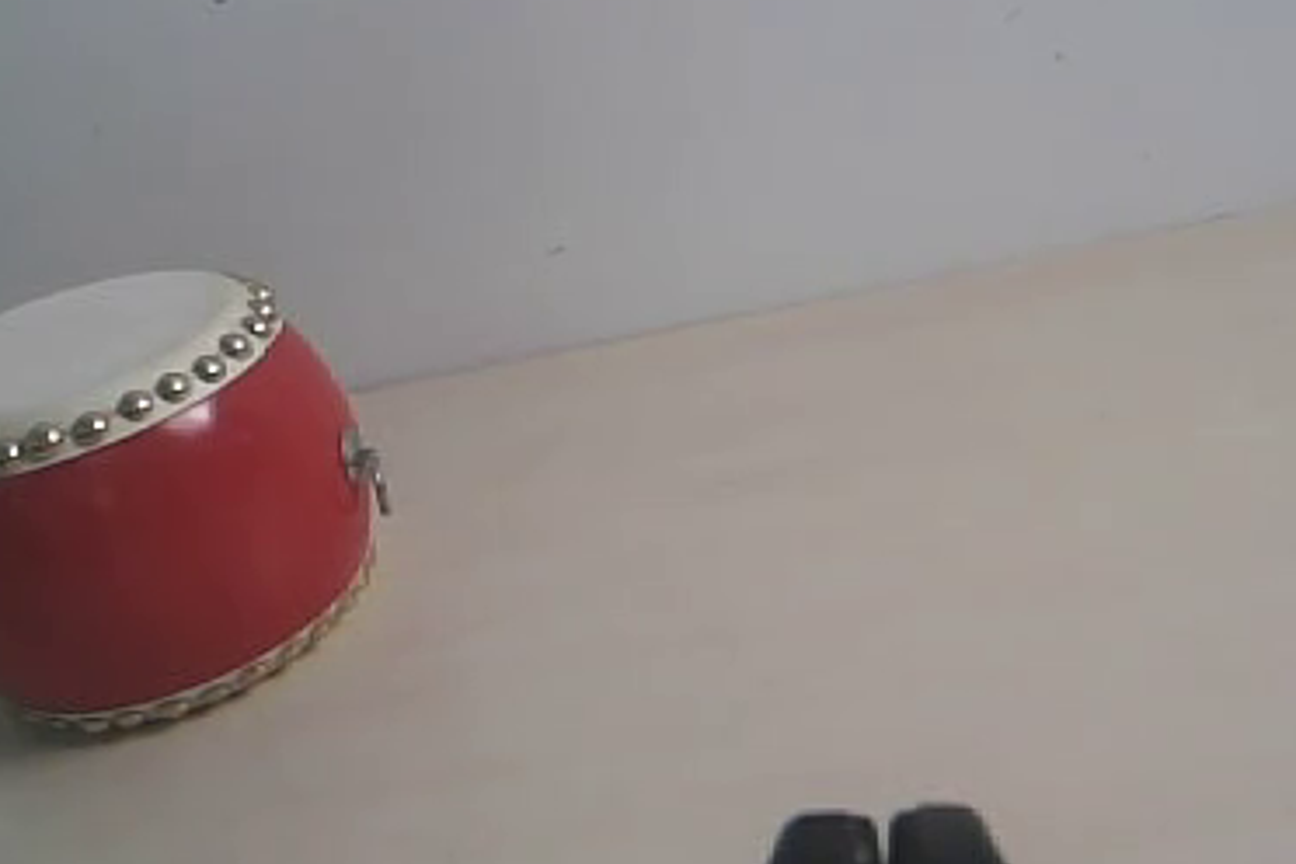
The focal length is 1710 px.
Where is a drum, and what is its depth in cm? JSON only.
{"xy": [130, 486], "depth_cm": 47.8}
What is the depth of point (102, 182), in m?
0.667
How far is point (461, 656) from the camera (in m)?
0.521
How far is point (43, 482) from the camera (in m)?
0.471
